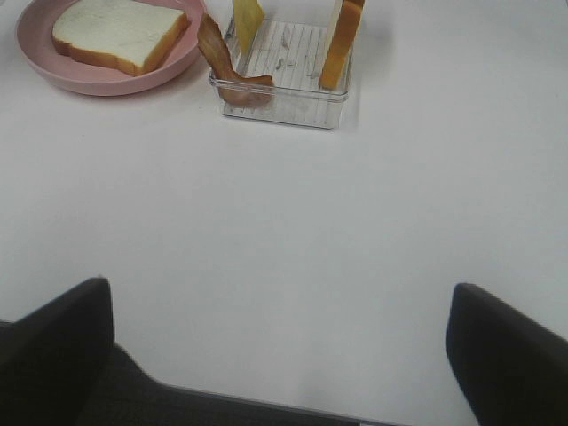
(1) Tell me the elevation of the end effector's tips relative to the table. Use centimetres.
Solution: About 21 centimetres
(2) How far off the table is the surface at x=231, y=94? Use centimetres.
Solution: About 3 centimetres
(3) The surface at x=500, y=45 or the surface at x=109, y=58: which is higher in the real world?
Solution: The surface at x=109, y=58
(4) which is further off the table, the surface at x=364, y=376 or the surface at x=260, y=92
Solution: The surface at x=260, y=92
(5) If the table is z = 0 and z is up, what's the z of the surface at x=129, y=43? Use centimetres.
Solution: About 3 centimetres
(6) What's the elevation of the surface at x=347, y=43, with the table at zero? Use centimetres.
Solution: About 6 centimetres
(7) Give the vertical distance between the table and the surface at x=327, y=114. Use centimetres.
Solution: About 2 centimetres
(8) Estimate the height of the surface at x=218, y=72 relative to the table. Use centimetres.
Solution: About 5 centimetres
